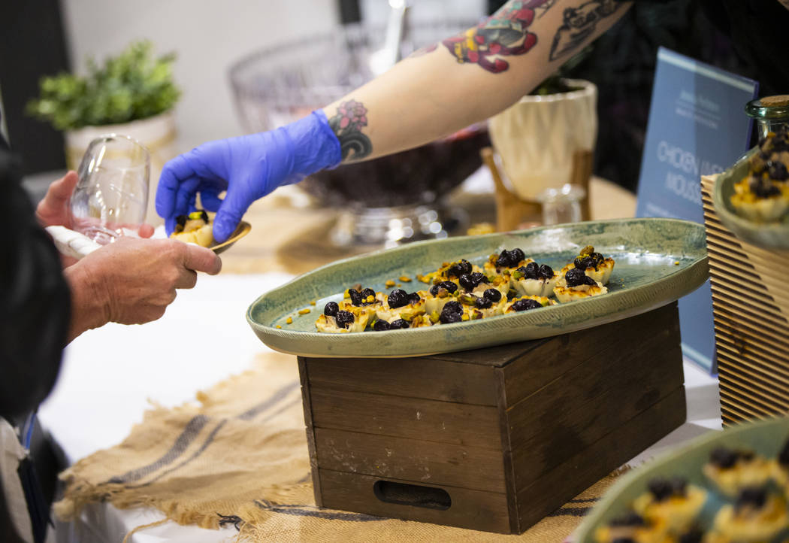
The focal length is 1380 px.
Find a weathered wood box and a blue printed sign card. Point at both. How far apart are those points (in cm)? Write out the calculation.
Weathered wood box: pixel (491, 422), depth: about 110.3 cm
Blue printed sign card: pixel (685, 156), depth: about 138.6 cm
Difference in the image plane: about 32.0 cm
Depth difference = 138.6 - 110.3 = 28.3 cm
Straight-line distance = sqrt(difference in the image plane^2 + depth difference^2) = sqrt(32.0^2 + 28.3^2) = 42.7 cm
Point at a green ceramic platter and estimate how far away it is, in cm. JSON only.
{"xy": [629, 288], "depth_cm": 113.5}
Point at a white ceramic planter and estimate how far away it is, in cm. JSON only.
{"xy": [545, 138], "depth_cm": 157.7}
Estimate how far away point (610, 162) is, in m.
2.245
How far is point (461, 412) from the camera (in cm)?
111.4
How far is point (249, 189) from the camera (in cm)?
136.9
